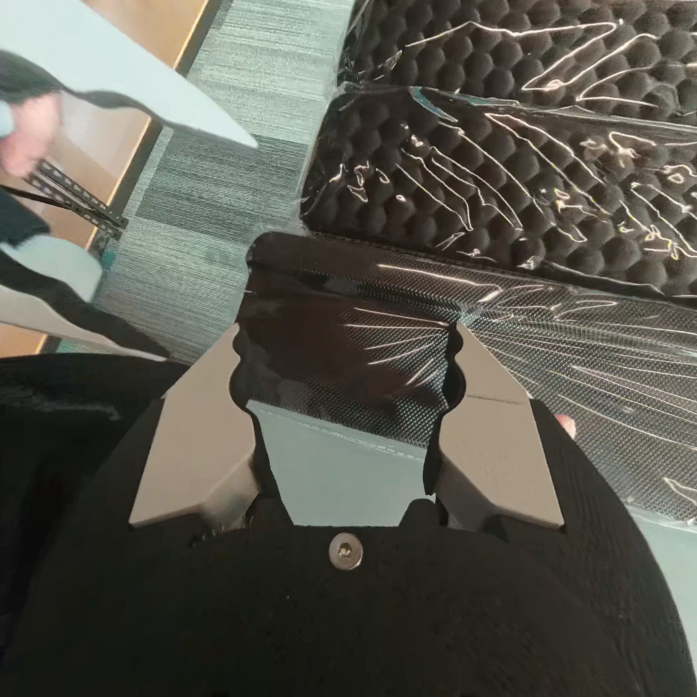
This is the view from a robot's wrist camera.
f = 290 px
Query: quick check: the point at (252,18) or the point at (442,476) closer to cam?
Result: The point at (442,476).
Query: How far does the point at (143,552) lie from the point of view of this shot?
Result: 5.4 cm.
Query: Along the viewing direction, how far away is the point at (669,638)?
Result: 4.4 cm.
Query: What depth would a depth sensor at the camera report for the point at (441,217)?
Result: 16.0 cm.
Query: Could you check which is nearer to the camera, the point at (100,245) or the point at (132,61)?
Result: The point at (132,61).
